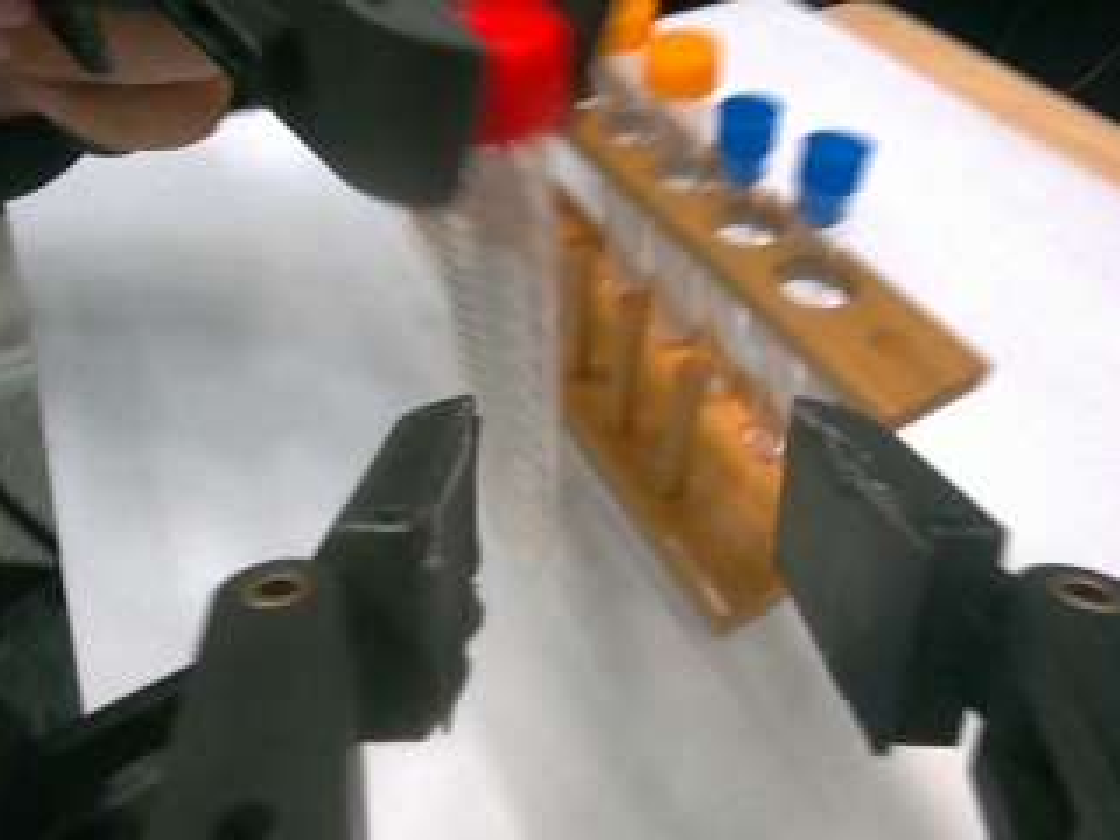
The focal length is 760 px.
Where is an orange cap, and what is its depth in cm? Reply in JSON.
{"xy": [684, 54], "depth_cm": 20.3}
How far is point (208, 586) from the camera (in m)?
0.238
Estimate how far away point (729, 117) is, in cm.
19.3
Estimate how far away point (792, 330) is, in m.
0.195
